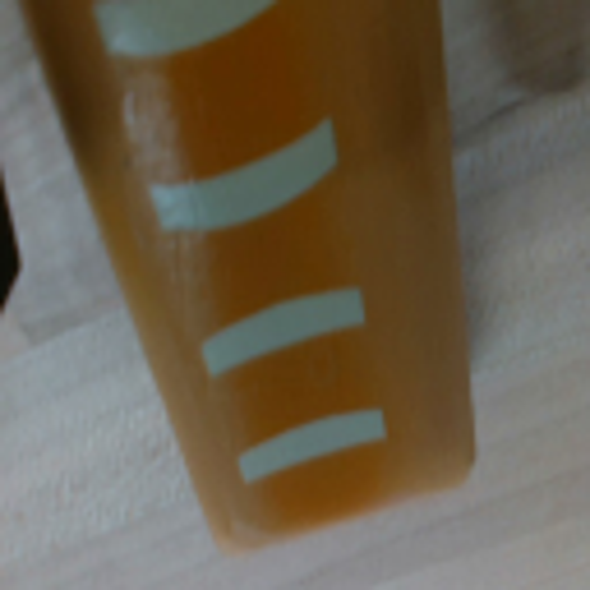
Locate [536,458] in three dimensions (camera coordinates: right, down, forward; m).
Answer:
(0.049, 0.025, 0.117)

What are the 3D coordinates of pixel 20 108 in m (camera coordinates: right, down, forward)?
(-0.040, -0.020, 0.084)

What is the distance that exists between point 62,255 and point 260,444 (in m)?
0.040

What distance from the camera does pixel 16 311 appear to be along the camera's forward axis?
9.9 centimetres

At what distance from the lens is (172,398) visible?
0.085 m

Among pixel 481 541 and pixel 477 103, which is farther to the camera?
pixel 481 541

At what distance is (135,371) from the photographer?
105 mm

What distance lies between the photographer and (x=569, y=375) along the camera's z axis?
0.356 ft

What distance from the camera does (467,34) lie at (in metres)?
0.082

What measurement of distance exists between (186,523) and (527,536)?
0.246 ft

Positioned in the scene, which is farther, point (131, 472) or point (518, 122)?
point (131, 472)

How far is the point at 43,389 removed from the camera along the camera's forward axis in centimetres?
10.6

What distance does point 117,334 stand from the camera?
0.101 metres

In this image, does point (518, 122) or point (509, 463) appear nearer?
point (518, 122)

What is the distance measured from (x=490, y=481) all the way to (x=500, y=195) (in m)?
0.050

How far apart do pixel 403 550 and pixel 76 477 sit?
7.1 centimetres

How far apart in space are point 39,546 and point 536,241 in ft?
0.362

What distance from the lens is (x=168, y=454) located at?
0.372ft

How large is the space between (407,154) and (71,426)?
0.249 feet

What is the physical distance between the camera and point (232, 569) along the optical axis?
128 mm

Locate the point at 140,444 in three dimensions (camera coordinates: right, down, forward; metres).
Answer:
(-0.030, 0.022, 0.112)
